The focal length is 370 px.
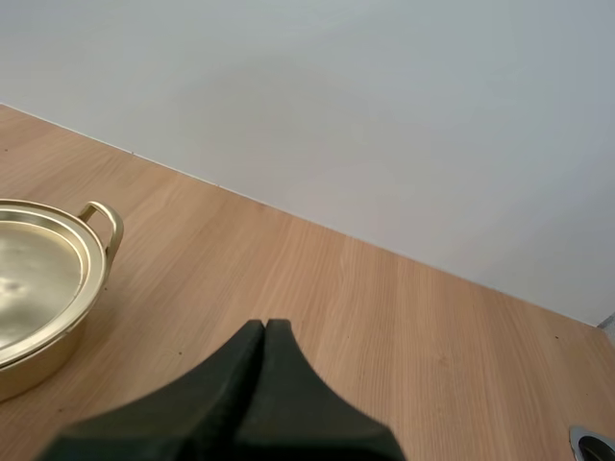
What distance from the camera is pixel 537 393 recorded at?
0.427 m

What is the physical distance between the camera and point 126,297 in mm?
370

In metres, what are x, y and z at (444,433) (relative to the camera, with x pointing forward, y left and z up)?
(0.356, -0.130, -0.192)

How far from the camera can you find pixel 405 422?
13.91 inches

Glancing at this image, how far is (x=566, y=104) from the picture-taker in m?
0.399

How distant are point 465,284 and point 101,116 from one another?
22.84 inches

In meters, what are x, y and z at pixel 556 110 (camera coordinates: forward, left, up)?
(0.405, -0.271, 0.136)

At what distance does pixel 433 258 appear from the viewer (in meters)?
0.548

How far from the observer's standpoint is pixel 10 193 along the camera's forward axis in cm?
42.9

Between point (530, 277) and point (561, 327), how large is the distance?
85 mm

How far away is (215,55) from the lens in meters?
0.445

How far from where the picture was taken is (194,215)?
490 millimetres

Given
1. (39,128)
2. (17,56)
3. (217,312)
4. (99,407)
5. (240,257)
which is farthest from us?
(39,128)

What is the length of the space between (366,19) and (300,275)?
11.65 inches

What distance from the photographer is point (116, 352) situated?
324 millimetres

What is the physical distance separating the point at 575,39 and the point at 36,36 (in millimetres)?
629

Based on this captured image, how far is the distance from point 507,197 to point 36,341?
50.5cm

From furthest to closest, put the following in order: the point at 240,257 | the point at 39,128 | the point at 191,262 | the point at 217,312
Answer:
1. the point at 39,128
2. the point at 240,257
3. the point at 191,262
4. the point at 217,312

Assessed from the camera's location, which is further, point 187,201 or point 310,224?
point 310,224

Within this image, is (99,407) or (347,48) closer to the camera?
(99,407)

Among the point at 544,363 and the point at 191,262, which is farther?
the point at 544,363

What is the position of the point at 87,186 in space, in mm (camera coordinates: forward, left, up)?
(474, 285, 61)

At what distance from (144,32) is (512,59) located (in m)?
0.420
